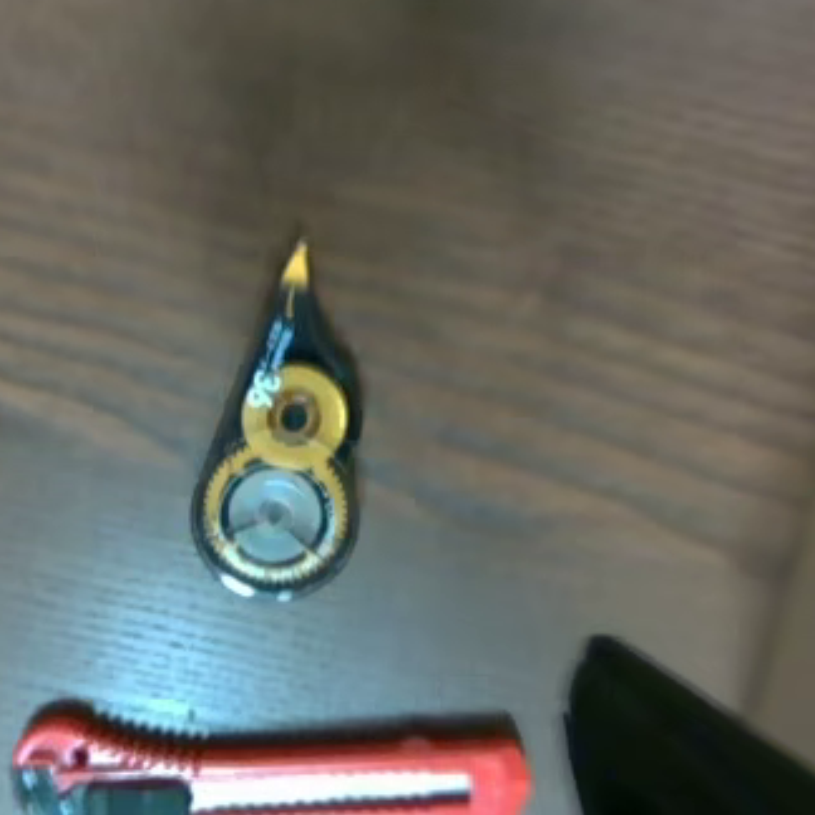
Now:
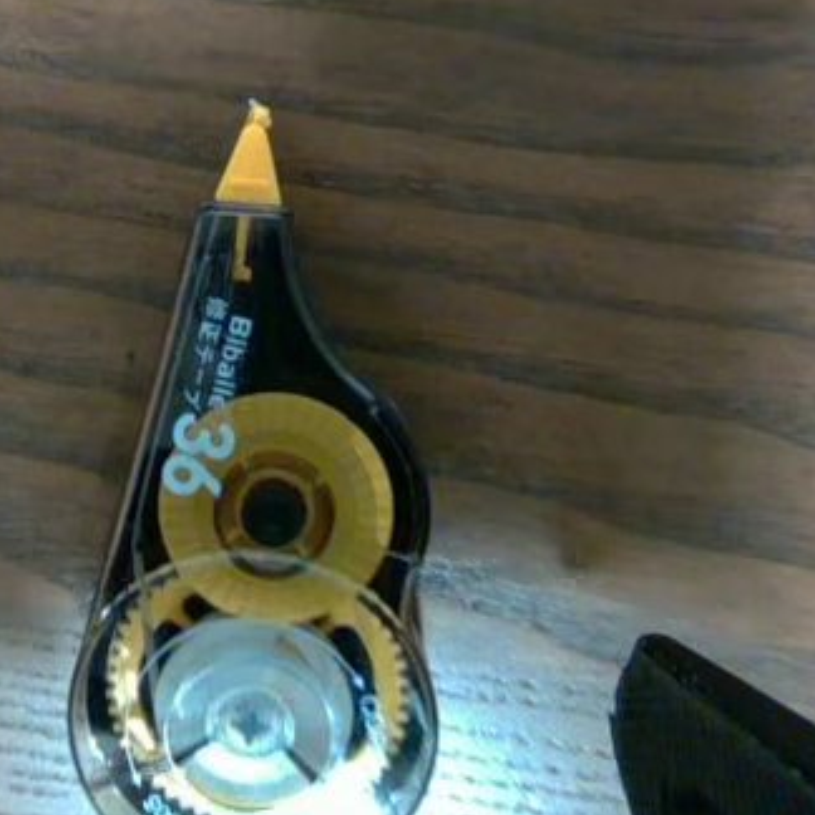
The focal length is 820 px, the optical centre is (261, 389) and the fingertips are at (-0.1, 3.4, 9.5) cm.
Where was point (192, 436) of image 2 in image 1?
[262, 380]
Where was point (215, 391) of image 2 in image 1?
[273, 361]
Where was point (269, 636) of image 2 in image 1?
[286, 476]
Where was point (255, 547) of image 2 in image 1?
[284, 431]
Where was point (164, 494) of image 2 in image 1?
[246, 406]
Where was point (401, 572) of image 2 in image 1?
[348, 448]
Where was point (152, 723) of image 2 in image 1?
[229, 513]
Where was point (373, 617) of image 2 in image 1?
[333, 469]
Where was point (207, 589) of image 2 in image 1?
[261, 452]
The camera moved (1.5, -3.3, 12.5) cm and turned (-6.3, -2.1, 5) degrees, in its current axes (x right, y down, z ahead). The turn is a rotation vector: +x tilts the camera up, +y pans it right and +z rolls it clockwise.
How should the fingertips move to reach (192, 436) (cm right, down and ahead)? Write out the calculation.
In image 1: (262, 380)
Lens distortion: small
With the camera's turn undone = (262, 380) rotated by (6.3, 2.1, -5) degrees = (287, 288)
Shift in y = 288 - 436 = -148 px
Pixels from centre = 288 - 389 = -101 px
Depth = (focal length * move down - pixels from centre * move ahead) / shift = (820 * (-3.3) - (-101) * 12.5) / (-148) = (-2706 - (-1262.5)) / (-148) = -1443.5 / (-148) = 9.8 cm
Right of the camera = (x - centre x) * depth / focal length = (192 - 261) * 9.8 / 820 = -0.8 cm
Down from the camera = (y - centre y) * depth / focal length = (436 - 389) * 9.8 / 820 = 0.6 cm
From the fingertips = (right, down, depth) - fingertips = (-0.8, 0.6, 9.8) - (-0.1, 3.4, 9.5) = (-0.7, -2.8, 0.3) cm
Would the fingertips close on that exact spot? no
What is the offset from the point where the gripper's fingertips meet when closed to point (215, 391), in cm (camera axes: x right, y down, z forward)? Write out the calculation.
In image 1: (273, 361)
Lens distortion: small
With the camera's turn undone = (273, 361) rotated by (6.3, 2.1, -5) degrees = (297, 268)
Shift in y = 268 - 391 = -123 px
Pixels from centre = 268 - 389 = -121 px
Depth = (focal length * move down - pixels from centre * move ahead) / shift = (820 * (-3.3) - (-121) * 12.5) / (-123) = (-2706 - (-1512.5)) / (-123) = -1193.5 / (-123) = 9.7 cm
Right of the camera = (x - centre x) * depth / focal length = (215 - 261) * 9.7 / 820 = -0.5 cm
Down from the camera = (y - centre y) * depth / focal length = (391 - 389) * 9.7 / 820 = 0.0 cm
From the fingertips = (right, down, depth) - fingertips = (-0.5, 0.0, 9.7) - (-0.1, 3.4, 9.5) = (-0.4, -3.4, 0.2) cm
Would the fingertips close on that exact spot? no
